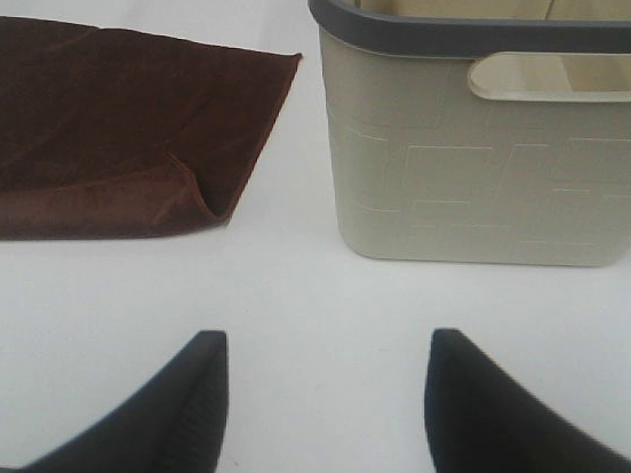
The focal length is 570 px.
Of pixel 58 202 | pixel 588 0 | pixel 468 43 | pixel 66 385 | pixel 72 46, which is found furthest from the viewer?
pixel 72 46

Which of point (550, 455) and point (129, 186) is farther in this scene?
point (129, 186)

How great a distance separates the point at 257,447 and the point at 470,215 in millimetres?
198

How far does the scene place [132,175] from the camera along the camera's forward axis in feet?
1.593

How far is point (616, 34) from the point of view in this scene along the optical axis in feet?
0.828

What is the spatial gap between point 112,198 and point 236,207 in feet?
0.316

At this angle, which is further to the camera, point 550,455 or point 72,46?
point 72,46

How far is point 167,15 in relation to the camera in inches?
25.22

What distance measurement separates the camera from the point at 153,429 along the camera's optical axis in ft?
0.264

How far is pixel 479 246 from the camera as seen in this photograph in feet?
1.330

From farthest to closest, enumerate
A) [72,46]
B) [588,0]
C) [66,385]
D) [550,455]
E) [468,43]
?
[72,46] → [588,0] → [66,385] → [468,43] → [550,455]

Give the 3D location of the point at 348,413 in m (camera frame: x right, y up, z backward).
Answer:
(0.021, -0.111, -0.363)

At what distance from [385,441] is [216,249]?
0.620 feet

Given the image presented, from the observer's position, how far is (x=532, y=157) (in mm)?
324

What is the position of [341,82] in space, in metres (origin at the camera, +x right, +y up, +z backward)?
(0.014, 0.083, -0.307)

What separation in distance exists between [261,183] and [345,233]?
99 mm

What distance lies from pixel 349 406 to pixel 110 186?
0.856 feet

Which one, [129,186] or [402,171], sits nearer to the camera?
[402,171]

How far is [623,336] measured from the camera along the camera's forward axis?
390 mm

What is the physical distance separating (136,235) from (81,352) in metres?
0.098

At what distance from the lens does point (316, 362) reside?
1.260ft

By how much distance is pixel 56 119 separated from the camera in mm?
540

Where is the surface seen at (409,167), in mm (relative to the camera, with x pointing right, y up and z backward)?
(56, 41, -339)
